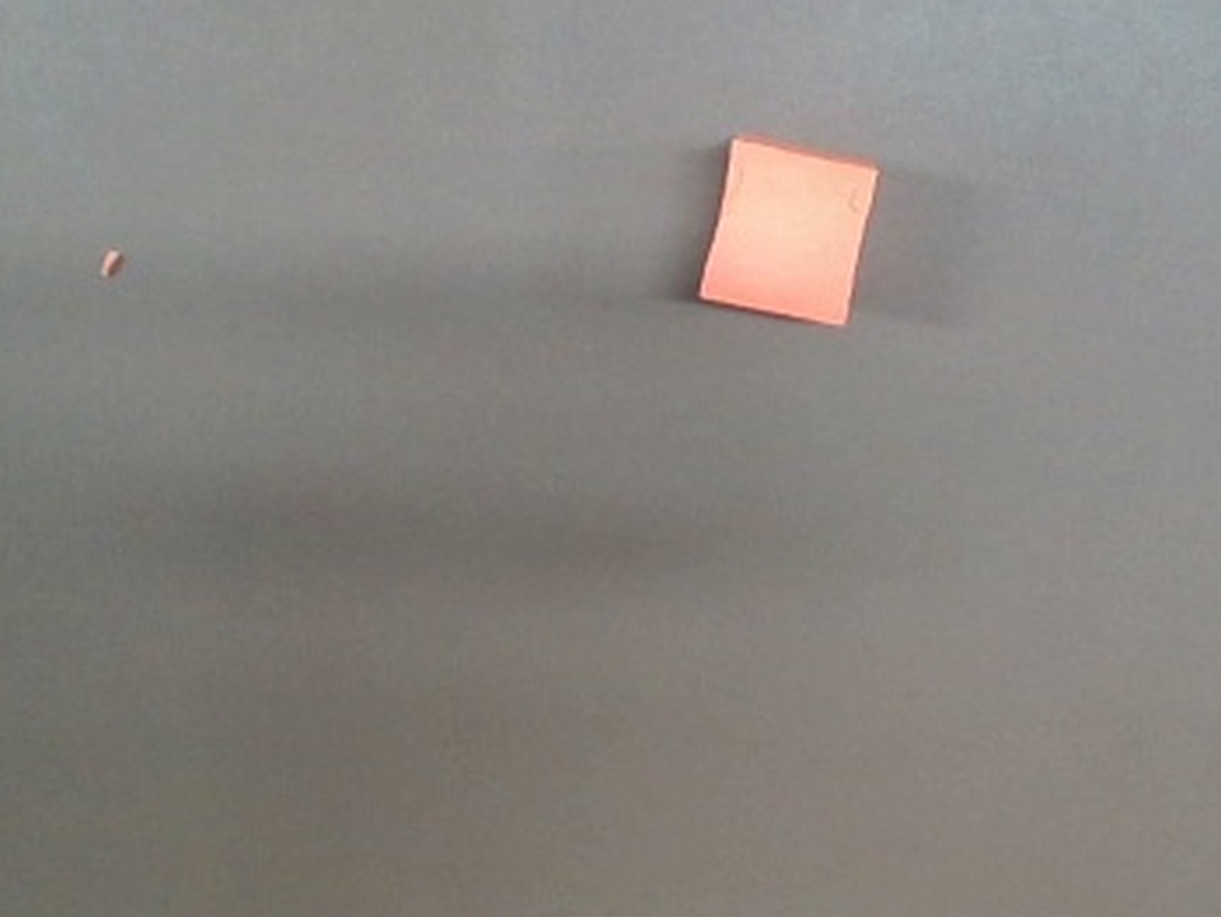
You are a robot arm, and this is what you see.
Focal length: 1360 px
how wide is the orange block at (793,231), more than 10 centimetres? no
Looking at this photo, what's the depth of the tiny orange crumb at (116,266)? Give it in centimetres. Roughly 59.9 centimetres.
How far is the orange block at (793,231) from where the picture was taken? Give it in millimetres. That's 534 millimetres.
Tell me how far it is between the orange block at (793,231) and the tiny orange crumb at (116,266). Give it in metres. approx 0.308 metres
